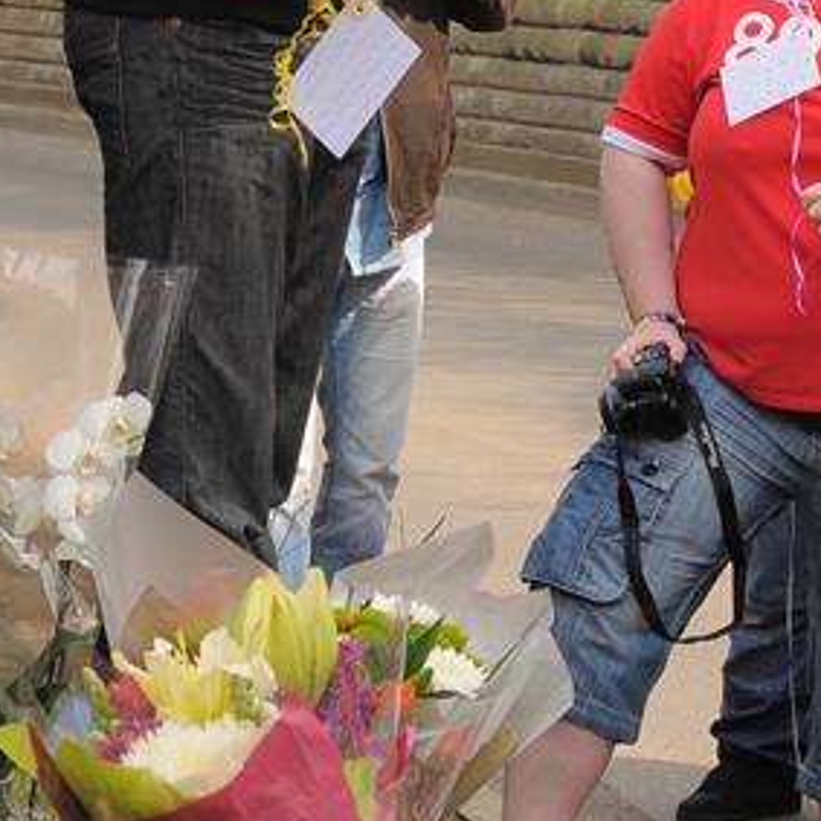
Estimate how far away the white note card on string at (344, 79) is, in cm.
385.9
